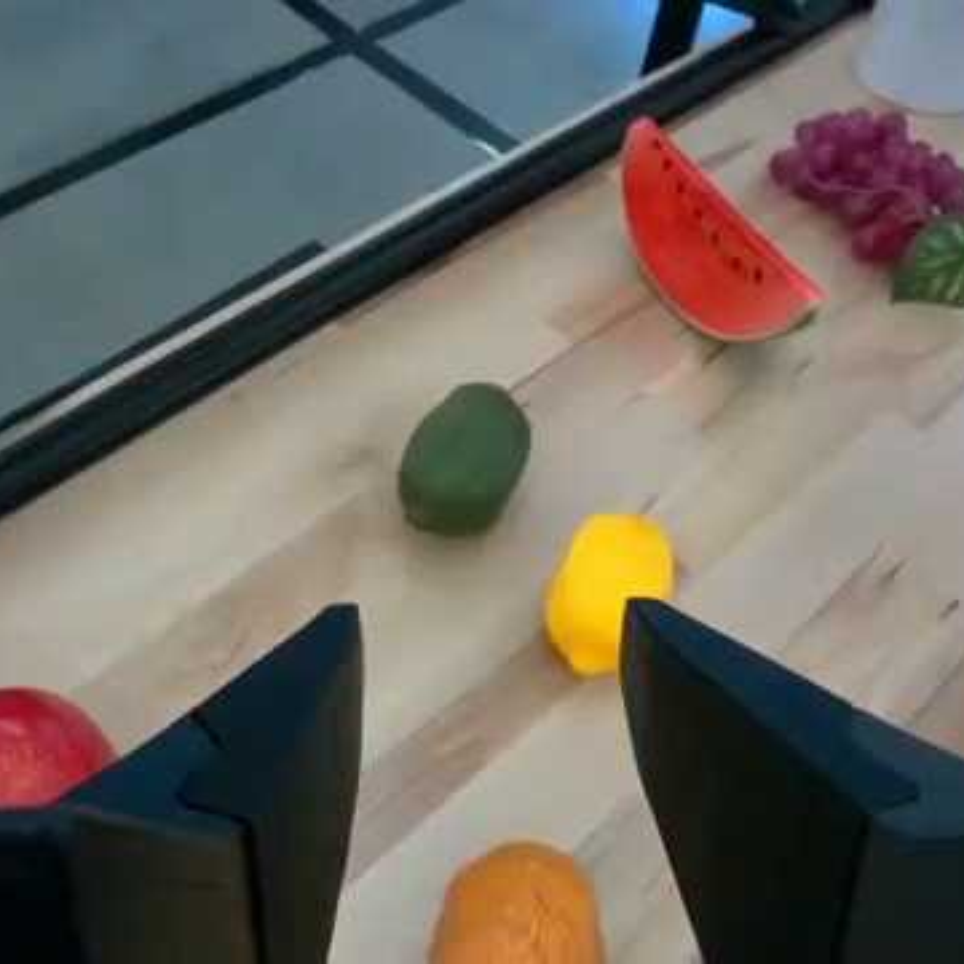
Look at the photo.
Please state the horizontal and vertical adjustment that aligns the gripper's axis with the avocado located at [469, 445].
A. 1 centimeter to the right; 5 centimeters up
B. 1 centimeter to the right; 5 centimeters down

B.

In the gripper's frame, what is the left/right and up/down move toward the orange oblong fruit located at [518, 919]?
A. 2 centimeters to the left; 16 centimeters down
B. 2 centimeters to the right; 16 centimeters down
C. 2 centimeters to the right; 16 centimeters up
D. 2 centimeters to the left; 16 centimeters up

B.

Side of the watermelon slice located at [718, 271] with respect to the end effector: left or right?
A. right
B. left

A.

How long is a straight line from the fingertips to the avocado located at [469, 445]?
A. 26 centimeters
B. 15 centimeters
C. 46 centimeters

A.

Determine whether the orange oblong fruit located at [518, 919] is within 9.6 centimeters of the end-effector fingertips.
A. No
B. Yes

A.

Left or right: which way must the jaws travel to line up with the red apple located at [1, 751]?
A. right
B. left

B.

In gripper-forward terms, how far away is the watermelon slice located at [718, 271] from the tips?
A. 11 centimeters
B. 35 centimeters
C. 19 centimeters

B.

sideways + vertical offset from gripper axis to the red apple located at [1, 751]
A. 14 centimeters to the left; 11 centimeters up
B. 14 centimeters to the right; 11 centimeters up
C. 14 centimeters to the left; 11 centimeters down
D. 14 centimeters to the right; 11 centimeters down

C.

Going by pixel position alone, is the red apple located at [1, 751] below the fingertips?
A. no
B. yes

B.

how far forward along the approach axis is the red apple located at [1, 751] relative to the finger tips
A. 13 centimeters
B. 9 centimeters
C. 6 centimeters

A.

